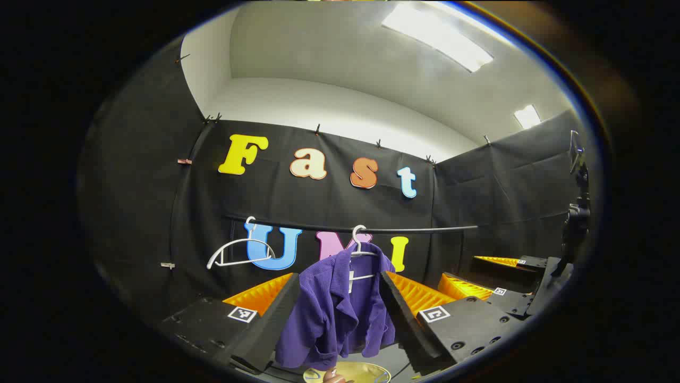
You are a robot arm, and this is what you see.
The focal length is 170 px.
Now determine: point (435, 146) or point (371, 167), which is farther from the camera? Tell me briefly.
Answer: Point (435, 146) sits farther back.
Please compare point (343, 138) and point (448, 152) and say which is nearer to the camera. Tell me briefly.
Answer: Point (343, 138).
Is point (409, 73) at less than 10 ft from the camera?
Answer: Yes
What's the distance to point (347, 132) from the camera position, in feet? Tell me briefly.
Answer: I'd estimate 4.3 ft.
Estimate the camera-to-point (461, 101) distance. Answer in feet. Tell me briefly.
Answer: The depth is 5.0 ft.
